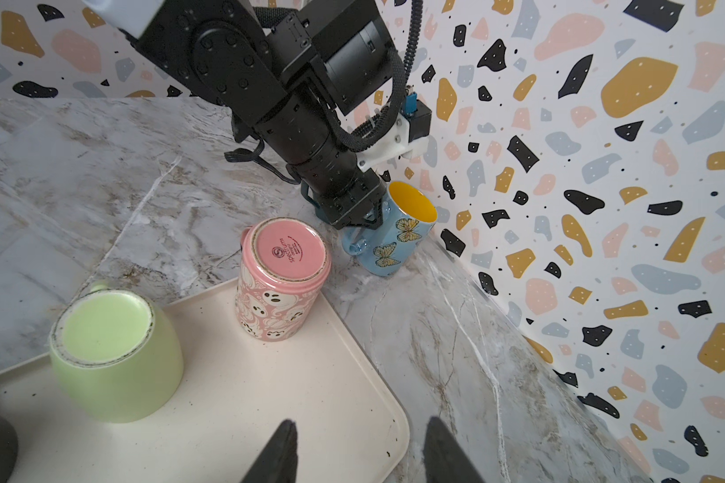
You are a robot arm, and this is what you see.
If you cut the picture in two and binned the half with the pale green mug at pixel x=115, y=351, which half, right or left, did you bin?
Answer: Left.
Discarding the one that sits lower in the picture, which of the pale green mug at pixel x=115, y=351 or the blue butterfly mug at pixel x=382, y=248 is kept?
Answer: The blue butterfly mug.
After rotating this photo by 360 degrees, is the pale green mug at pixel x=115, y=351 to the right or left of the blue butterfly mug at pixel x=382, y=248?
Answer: Left.
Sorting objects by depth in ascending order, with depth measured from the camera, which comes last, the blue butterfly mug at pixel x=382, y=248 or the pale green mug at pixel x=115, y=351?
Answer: The blue butterfly mug.
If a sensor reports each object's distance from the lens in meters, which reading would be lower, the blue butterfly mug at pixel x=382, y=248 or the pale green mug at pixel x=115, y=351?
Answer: The pale green mug.
